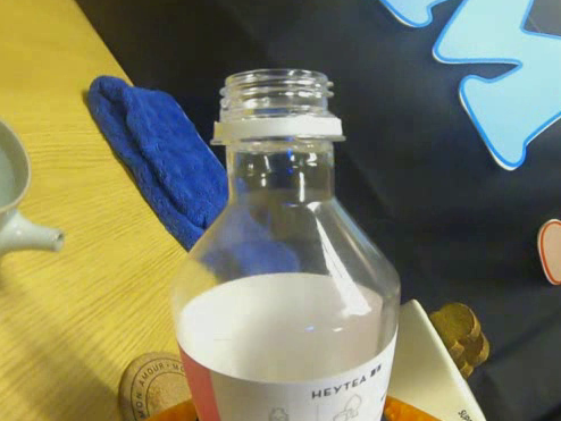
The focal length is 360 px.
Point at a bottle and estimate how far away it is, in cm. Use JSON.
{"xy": [283, 299], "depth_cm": 7.8}
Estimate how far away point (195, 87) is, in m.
0.387
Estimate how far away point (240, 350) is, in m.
0.077
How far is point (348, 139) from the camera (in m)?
0.396
